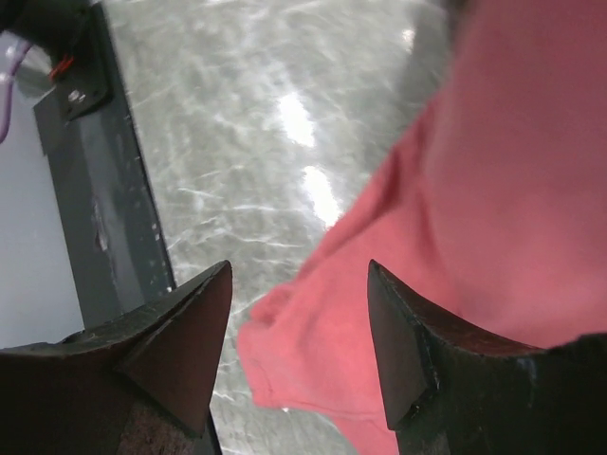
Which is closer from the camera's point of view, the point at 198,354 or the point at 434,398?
the point at 434,398

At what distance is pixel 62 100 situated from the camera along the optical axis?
40.9 centimetres

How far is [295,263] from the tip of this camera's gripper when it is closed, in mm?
157

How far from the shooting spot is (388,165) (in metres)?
0.268

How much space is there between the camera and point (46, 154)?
42.0 centimetres

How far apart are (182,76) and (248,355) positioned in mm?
269

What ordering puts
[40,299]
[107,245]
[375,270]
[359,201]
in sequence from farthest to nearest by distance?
1. [40,299]
2. [107,245]
3. [359,201]
4. [375,270]

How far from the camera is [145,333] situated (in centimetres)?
7.9

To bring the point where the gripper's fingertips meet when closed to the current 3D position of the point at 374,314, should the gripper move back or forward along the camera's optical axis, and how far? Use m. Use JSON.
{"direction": "back", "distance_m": 0.020}

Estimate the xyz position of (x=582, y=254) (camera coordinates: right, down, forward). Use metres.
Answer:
(0.119, 0.013, 0.161)

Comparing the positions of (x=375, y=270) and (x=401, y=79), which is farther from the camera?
(x=401, y=79)

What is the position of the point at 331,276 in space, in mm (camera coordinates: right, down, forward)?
(14, 34, 249)

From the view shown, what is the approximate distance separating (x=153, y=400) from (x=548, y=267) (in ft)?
0.566

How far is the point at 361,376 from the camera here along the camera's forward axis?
252 millimetres

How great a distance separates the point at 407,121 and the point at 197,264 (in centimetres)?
21.8

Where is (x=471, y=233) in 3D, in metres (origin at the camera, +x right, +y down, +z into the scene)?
(0.086, 0.004, 0.199)

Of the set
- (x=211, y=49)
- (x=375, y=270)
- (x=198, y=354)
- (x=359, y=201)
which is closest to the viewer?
(x=198, y=354)

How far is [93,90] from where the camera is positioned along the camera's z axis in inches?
15.41

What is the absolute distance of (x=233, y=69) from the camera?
34.0cm

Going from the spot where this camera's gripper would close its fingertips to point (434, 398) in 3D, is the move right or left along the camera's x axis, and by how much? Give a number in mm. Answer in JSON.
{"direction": "right", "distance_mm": 28}

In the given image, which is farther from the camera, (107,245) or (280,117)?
(107,245)

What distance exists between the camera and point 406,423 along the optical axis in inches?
3.43

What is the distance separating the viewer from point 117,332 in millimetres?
79

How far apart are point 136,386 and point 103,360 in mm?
13

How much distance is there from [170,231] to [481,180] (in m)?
0.277

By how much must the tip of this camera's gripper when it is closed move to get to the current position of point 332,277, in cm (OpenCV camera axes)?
(2.0, 1.6, 9.9)
